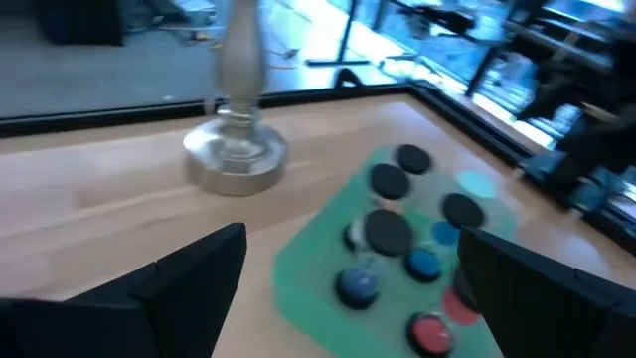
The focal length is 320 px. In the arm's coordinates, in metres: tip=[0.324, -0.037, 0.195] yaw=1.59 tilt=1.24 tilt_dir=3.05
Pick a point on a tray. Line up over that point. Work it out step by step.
Tray: pixel (310, 273)
Spot straight below the gripper: below the image
Gap right in the image ≈ 0.036 m
Gap up in the image ≈ 0.124 m
Image right, in the arm's axes = (cos(yaw), sin(yaw)) = (cos(1.59), sin(1.59)) = (-0.019, 1.000)
Image up, in the arm's axes = (-sin(yaw), cos(yaw)) = (-1.000, -0.019)
Move = gap right × image right + gap up × image up = 0.036 × (-0.019, 1.000) + 0.124 × (-1.000, -0.019) = (-0.125, 0.034) m
Goal = tip + move = (0.324, -0.037) + (-0.125, 0.034) = (0.199, -0.003) m
Length of the move = √((-0.125)² + 0.034²) = 0.130 m
Lined up already (within 0.02 m)? 0.130 ≥ 0.02, so no
